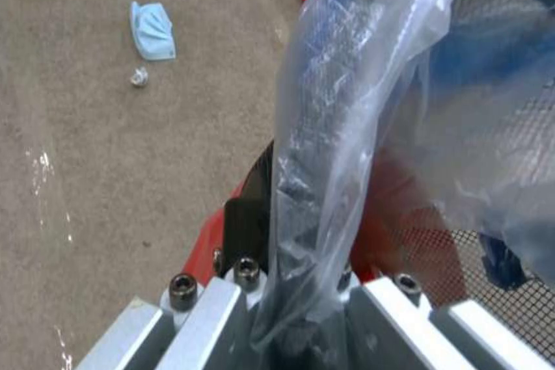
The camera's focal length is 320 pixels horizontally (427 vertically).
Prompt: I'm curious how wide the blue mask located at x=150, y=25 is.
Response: about 8.0cm

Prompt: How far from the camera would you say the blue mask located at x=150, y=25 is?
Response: about 63.0cm

